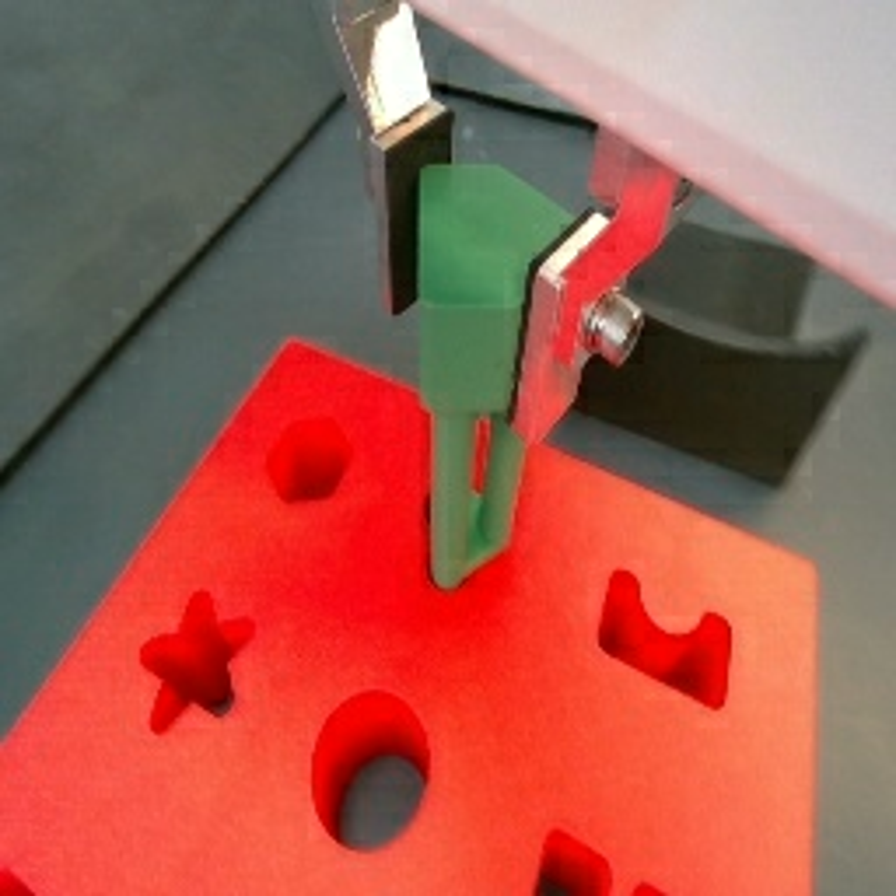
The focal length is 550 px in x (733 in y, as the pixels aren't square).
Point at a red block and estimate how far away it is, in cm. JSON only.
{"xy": [572, 715], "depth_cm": 17.4}
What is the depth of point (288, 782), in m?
0.165
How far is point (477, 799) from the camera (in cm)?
16.2
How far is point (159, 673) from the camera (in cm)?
19.0
